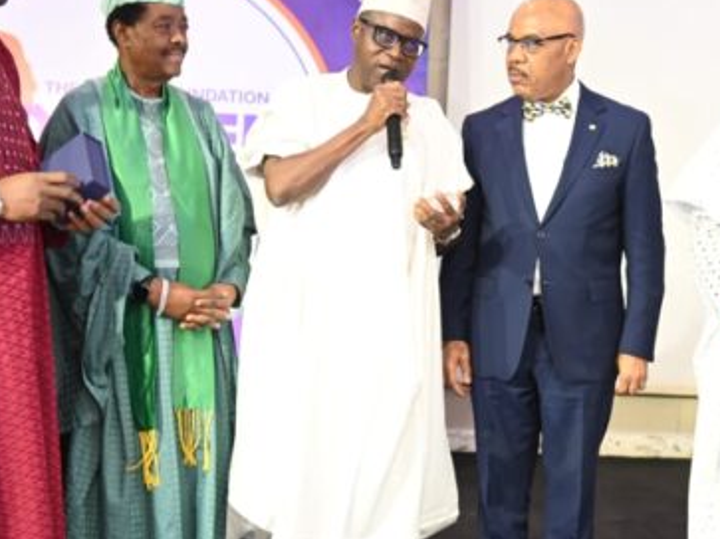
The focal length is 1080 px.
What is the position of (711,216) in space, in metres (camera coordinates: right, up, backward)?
(0.92, 0.14, -2.87)

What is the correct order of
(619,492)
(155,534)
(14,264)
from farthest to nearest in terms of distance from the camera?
(619,492) > (155,534) > (14,264)

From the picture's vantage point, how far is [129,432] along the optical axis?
264 centimetres

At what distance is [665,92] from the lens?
540 centimetres

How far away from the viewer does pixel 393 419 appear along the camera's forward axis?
2734 mm

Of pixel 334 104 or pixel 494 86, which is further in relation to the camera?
pixel 494 86

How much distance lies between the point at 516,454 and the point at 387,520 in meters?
0.48

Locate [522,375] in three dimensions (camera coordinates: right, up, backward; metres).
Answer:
(0.44, -0.29, -2.99)

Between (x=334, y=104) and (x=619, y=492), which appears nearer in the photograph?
(x=334, y=104)

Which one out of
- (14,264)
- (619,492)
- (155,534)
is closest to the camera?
(14,264)

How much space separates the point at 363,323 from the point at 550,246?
0.57m

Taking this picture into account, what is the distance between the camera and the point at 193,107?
9.32 ft

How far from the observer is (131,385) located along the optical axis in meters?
2.66

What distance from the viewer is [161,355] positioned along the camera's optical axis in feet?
8.75

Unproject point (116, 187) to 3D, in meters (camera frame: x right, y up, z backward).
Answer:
(-0.60, 0.20, -2.63)

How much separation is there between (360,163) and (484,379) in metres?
0.72

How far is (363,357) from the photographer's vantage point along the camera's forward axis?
2.73 meters

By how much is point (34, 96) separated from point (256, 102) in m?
1.08

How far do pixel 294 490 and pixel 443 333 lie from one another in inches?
26.3

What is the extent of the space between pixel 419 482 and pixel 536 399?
478 millimetres

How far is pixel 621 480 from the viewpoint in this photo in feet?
16.9

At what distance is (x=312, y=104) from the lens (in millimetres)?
2826

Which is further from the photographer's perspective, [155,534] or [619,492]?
[619,492]
